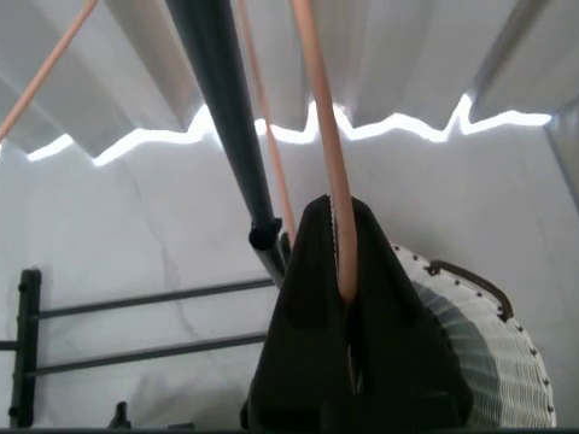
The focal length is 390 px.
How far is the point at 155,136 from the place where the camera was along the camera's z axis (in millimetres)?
1222

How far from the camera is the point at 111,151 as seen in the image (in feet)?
3.97

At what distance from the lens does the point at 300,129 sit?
120.7 centimetres

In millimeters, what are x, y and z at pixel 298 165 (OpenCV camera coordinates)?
(29, -157, 1190)

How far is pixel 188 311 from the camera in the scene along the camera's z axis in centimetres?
108.1

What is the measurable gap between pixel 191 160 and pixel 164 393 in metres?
0.66

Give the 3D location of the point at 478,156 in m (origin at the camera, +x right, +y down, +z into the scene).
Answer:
(0.591, -0.191, 1.193)

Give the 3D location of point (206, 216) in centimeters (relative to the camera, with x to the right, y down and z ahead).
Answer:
(-24.2, -0.3, 115.7)

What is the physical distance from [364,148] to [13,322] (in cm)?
111.9

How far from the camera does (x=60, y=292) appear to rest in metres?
1.10

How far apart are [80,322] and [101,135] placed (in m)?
0.55

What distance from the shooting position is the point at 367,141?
121.1 cm

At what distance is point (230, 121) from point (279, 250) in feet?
0.65

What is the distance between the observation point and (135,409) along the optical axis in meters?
1.01

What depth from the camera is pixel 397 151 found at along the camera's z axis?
47.29 inches

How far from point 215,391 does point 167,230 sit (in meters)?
0.46

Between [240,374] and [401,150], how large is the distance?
804mm

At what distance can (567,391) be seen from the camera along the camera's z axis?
1.00 meters
